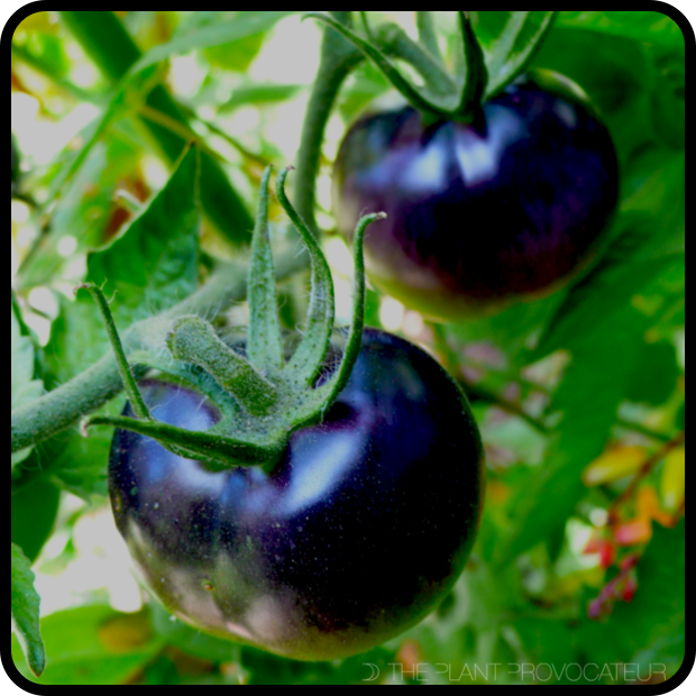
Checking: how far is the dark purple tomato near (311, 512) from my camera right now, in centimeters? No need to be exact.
14
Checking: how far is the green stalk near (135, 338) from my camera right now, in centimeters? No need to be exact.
17
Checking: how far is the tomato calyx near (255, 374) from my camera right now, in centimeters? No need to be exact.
15
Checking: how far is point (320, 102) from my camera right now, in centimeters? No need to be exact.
19
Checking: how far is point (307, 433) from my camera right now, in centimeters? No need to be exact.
15
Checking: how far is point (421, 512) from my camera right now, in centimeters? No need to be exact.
15
